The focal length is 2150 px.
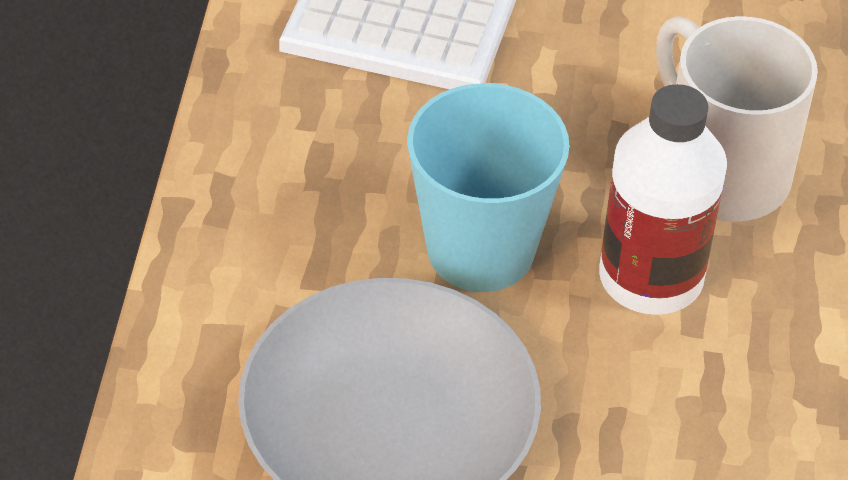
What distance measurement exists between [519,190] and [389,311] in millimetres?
111

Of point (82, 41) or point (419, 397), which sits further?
point (82, 41)

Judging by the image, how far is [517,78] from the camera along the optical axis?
4.379ft

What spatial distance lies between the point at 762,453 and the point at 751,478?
0.018 m

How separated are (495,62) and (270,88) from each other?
0.466 ft

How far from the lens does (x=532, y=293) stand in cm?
122.6

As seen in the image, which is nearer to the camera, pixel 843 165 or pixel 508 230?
pixel 508 230

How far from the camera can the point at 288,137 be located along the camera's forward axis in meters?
1.298

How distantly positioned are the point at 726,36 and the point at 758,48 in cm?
2.1

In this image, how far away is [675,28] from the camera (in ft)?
4.134

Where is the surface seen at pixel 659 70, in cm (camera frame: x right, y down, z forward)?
(14.2, -10.2, 129.7)

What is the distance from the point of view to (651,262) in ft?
3.882

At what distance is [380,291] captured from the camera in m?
1.192

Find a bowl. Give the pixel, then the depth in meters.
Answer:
(389,387), 1.176 meters

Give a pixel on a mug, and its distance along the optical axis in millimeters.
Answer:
(746, 81), 1278 millimeters

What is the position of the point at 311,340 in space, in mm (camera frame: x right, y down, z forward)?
(-62, 55, 1182)

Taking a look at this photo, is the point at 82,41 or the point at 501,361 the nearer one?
the point at 501,361

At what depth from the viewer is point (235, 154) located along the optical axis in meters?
1.289

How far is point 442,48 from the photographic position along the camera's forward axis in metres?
1.326
